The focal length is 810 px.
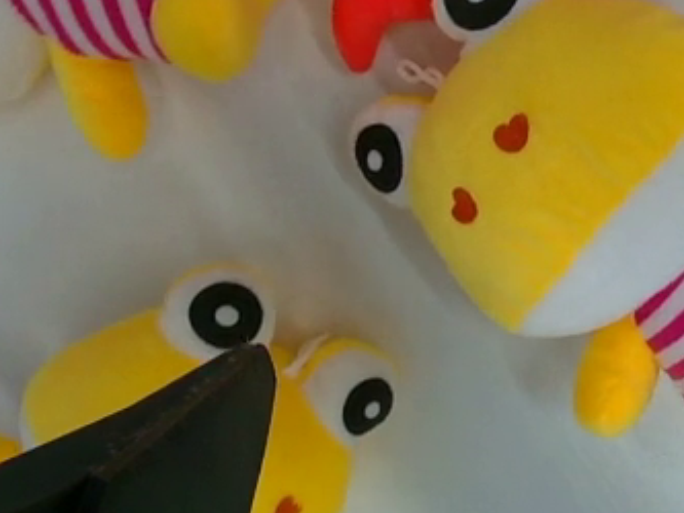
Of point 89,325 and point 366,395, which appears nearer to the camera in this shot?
point 366,395

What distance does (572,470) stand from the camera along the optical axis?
0.316 meters

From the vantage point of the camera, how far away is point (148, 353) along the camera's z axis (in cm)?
28.4

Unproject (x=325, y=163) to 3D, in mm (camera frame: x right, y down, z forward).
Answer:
(-6, -37, 321)

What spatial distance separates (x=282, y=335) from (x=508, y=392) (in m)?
0.096

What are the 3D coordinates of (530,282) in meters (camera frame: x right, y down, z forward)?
(0.057, 0.008, 0.236)

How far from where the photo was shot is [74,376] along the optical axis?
0.291 metres

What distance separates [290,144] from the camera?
0.324 meters

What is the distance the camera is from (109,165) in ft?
1.140

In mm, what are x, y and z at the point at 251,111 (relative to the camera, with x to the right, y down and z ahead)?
(-34, -57, 326)

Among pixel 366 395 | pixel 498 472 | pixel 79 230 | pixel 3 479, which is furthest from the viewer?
pixel 79 230

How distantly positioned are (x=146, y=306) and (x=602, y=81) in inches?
8.61

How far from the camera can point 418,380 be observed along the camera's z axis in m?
0.327

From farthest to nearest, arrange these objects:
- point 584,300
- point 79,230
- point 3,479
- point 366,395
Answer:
point 79,230, point 366,395, point 584,300, point 3,479

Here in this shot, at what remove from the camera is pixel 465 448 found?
327mm

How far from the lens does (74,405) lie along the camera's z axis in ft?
0.936

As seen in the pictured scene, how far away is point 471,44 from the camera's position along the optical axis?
24.6cm

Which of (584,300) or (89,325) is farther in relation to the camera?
(89,325)

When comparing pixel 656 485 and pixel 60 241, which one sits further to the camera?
pixel 60 241

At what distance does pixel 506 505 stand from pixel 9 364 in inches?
8.90

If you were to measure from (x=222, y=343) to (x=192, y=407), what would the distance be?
0.169 meters

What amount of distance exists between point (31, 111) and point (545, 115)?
0.744 ft
